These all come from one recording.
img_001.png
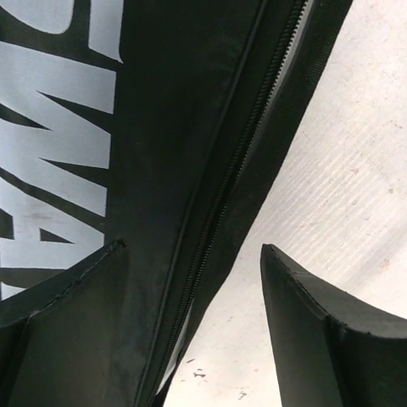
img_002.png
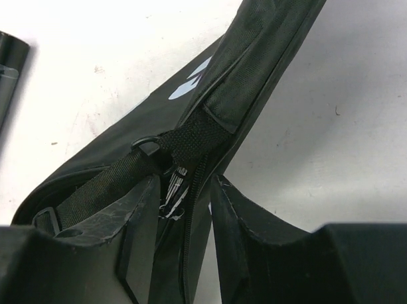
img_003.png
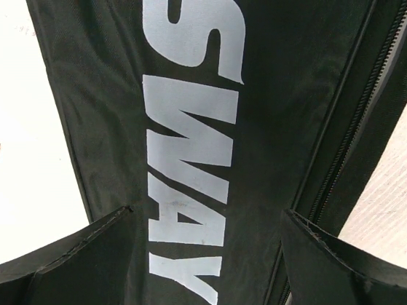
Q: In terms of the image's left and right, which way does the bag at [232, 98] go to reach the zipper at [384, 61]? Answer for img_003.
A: right
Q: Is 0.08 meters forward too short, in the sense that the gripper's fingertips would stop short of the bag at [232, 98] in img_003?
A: no
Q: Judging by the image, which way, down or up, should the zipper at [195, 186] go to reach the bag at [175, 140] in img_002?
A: up
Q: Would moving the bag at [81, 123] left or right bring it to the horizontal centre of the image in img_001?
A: right
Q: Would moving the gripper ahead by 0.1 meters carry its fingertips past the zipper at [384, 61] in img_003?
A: yes
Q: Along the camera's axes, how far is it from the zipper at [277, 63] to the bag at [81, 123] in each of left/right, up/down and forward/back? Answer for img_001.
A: left by 0.084 meters, down by 0.025 meters, forward by 0.002 meters
